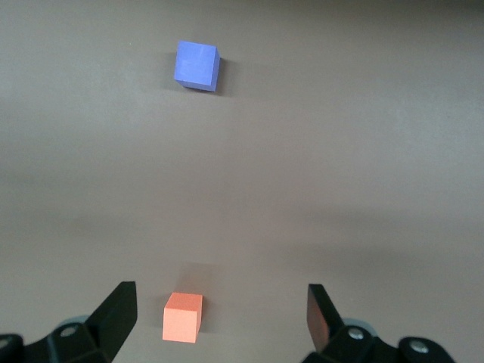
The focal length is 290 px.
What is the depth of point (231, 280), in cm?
57.2
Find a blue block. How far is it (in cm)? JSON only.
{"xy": [197, 64], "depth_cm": 45.7}
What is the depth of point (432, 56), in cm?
50.3
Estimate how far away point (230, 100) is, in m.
0.520
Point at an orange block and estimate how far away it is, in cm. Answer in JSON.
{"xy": [182, 314], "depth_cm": 52.4}
